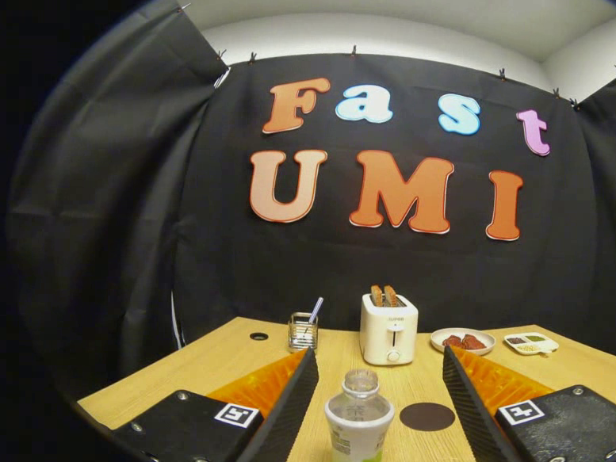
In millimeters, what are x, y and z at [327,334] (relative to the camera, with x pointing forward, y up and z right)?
(694, -337, 42)

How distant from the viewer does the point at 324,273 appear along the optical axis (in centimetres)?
81.3

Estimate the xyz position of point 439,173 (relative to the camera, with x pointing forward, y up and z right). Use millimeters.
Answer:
(768, 230, 427)

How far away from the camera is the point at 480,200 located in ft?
2.413

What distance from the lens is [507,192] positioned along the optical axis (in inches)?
28.41

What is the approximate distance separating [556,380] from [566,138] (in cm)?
125.9

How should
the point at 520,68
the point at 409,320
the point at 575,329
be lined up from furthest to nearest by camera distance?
the point at 520,68 → the point at 575,329 → the point at 409,320

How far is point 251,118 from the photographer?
98.4 cm

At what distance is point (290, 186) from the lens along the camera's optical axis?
0.878 meters

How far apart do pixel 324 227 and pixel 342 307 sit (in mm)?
300

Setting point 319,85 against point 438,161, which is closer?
point 438,161

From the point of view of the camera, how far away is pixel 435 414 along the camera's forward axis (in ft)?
0.833

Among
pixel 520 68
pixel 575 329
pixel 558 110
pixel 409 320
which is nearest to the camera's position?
pixel 409 320

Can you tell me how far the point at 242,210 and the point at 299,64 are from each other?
0.865 m

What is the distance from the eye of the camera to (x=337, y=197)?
2.717 ft

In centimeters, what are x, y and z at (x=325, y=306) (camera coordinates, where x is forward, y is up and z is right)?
(80.2, -27.5, 4.7)

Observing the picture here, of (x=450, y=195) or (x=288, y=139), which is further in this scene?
(x=288, y=139)

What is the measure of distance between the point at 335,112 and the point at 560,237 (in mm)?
1075

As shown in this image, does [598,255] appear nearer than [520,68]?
Yes

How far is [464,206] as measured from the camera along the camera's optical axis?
742mm

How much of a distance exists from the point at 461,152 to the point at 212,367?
104.2cm

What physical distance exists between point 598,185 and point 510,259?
0.749 meters

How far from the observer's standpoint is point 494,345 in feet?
1.531
